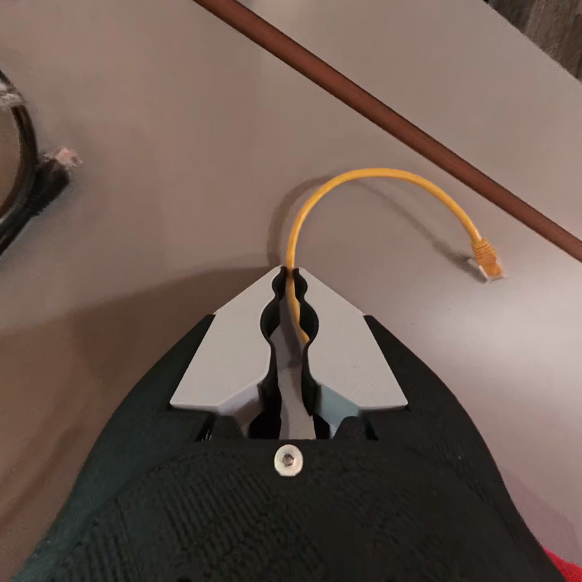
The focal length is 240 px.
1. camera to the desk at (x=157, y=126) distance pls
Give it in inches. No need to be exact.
About 6 in from the camera.
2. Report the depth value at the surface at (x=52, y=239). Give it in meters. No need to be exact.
The depth is 0.13 m.
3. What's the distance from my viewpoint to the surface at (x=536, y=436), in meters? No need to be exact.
The depth is 0.19 m.
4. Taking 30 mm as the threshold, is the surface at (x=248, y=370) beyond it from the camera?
Yes
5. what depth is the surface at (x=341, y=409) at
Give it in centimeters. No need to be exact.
Depth: 7 cm.
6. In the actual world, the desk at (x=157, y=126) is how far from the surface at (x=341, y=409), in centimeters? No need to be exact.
Around 18 cm.
